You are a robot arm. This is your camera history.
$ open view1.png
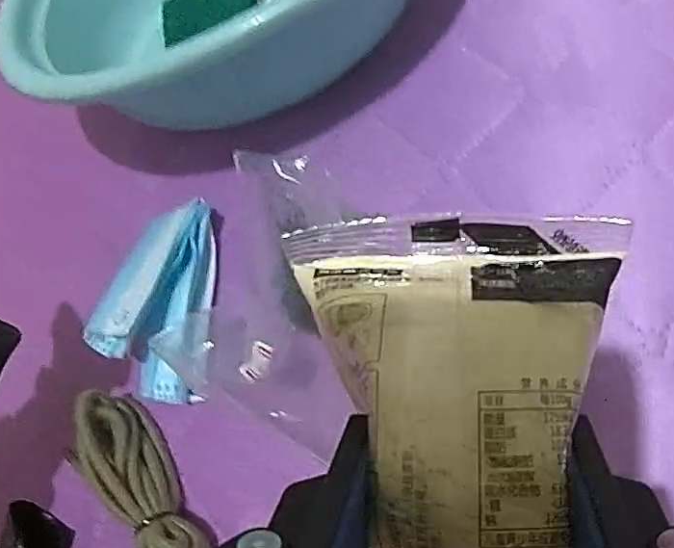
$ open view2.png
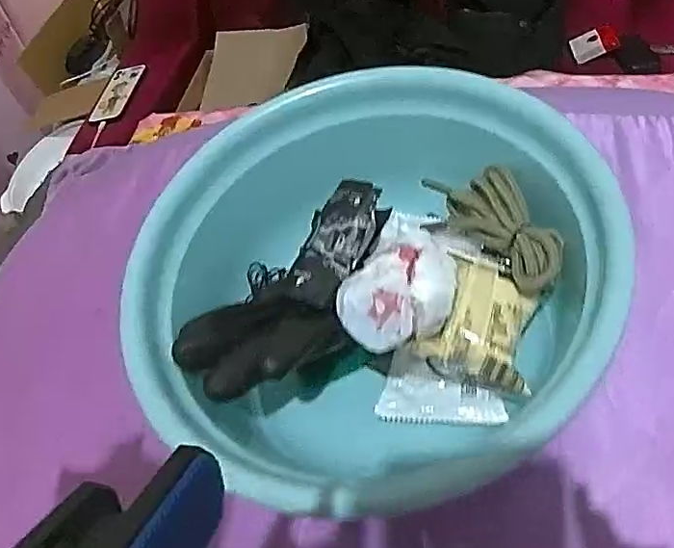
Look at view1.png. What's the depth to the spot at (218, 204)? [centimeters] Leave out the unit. 29.3
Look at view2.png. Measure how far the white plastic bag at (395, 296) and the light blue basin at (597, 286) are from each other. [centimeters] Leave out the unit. 9.7
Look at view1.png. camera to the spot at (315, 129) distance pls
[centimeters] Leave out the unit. 29.1
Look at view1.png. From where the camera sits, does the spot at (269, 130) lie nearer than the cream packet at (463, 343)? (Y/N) N.
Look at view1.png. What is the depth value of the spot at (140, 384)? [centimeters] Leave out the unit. 27.0
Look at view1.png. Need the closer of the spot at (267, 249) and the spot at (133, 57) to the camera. spot at (267, 249)
